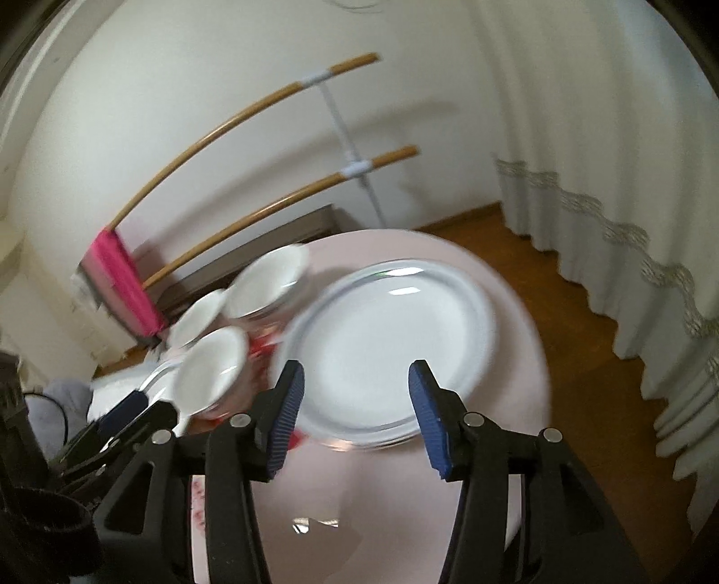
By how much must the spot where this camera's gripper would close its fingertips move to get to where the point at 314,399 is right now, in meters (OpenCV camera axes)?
(-0.035, 0.056, 0.103)

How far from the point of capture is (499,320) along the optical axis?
0.769 feet

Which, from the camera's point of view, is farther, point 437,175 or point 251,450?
point 437,175

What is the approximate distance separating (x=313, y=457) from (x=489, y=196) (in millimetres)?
1761

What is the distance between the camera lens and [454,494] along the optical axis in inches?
5.77

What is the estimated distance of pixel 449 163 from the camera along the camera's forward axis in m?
1.397

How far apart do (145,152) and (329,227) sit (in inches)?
54.29

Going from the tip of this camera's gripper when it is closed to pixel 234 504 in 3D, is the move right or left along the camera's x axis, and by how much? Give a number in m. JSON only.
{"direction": "left", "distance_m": 0.029}

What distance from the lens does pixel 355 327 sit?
0.938 ft

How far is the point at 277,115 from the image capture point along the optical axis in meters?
1.208

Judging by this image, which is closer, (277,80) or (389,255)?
(389,255)

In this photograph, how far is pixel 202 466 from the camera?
0.063 m

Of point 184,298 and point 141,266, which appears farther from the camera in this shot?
point 141,266

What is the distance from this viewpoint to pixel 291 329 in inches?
11.36

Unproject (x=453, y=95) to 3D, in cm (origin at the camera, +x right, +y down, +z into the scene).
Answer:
(53.8, -107.6, 112.9)

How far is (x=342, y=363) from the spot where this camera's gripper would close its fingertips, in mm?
136

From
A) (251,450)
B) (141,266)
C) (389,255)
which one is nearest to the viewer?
(251,450)

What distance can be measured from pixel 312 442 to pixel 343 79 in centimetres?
152.9

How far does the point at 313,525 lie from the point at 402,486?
0.265ft

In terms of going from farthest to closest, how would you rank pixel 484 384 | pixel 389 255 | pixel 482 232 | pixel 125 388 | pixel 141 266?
1. pixel 141 266
2. pixel 482 232
3. pixel 125 388
4. pixel 389 255
5. pixel 484 384

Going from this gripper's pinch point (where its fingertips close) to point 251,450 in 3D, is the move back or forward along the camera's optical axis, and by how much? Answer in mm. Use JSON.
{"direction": "back", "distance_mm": 59}

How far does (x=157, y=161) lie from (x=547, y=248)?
89.83 inches

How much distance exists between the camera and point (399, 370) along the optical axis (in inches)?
9.20

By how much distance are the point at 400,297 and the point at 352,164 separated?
1.022 m

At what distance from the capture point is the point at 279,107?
3.870 ft

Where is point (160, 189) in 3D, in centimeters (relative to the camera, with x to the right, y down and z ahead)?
(-123.6, -68.1, 136.9)

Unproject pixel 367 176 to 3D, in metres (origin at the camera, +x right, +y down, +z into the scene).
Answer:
(0.083, -0.669, 1.463)
